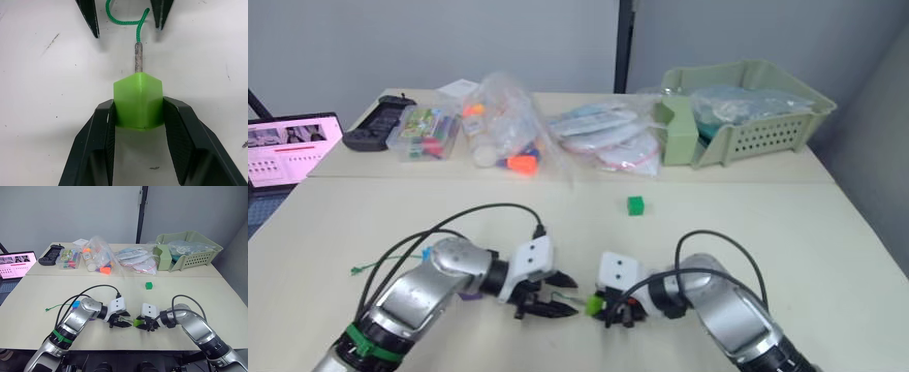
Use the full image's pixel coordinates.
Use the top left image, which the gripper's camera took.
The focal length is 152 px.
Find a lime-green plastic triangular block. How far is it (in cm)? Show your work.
Position in the image: (138, 101)
Edge pixels: (137, 72), (138, 130)
Span in the image = sqrt((138 - 137)^2 + (130 - 72)^2) = 58 px
Physical span ≈ 3.0 cm
Distance = focal length * physical span / span in the image = 152 * 3.0 / 58 = 7.9 cm
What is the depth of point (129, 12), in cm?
12.2
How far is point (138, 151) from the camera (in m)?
0.09
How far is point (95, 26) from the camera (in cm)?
9.7
